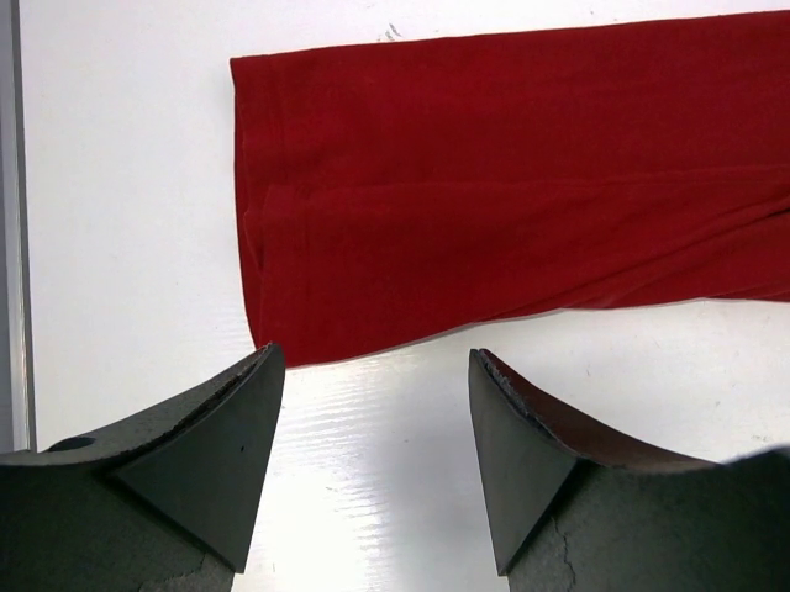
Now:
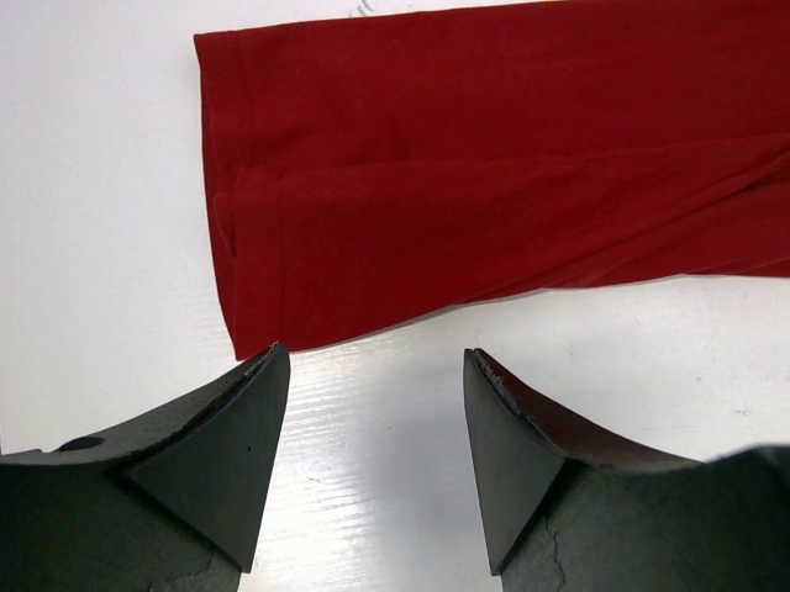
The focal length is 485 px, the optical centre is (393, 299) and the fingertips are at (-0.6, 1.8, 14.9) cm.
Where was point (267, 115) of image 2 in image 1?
[296, 135]
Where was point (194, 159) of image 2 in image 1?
[226, 176]
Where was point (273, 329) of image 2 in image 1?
[297, 342]
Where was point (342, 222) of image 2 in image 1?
[366, 240]
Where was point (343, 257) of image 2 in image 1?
[366, 273]
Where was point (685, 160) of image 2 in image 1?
[706, 186]
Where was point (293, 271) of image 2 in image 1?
[317, 287]
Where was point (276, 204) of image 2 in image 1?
[303, 221]
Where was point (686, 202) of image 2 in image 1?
[707, 227]
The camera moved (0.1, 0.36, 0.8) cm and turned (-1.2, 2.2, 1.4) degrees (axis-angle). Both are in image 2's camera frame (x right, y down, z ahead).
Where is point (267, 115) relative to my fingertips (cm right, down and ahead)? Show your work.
In image 1: (296, 135)
Lens distortion: small, but the parallax is too slight for a reliable depth
Depth ≈ 29.0 cm
Right of the camera = (x − centre x) × depth / focal length = (267 − 393) × 29.0 / 485 = -7.5 cm
Down from the camera = (y − centre y) × depth / focal length = (115 − 299) × 29.0 / 485 = -11.0 cm
From the fingertips = (right, down, depth) − fingertips = (-7.5, -11.0, 29.0) − (-0.6, 1.8, 14.9) = (-6.9, -12.8, 14.1) cm
Would closing now pinch that exact spot? no
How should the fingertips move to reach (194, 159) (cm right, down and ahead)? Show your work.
In image 1: (226, 176)
Lens distortion: small
With the camera's turn undone = (226, 176) rotated by (1.2, -2.2, -1.4) degrees = (201, 168)
Disparity in y = 168 − 159 = 9 px, too small to triangulate
Depth ≈ 29.4 cm
Right of the camera = (x − centre x) × depth / focal length = (194 − 393) × 29.4 / 485 = -12.1 cm
Down from the camera = (y − centre y) × depth / focal length = (159 − 299) × 29.4 / 485 = -8.5 cm
From the fingertips = (right, down, depth) − fingertips = (-12.1, -8.5, 29.4) − (-0.6, 1.8, 14.9) = (-11.5, -10.3, 14.5) cm
Would closing now pinch that exact spot? no
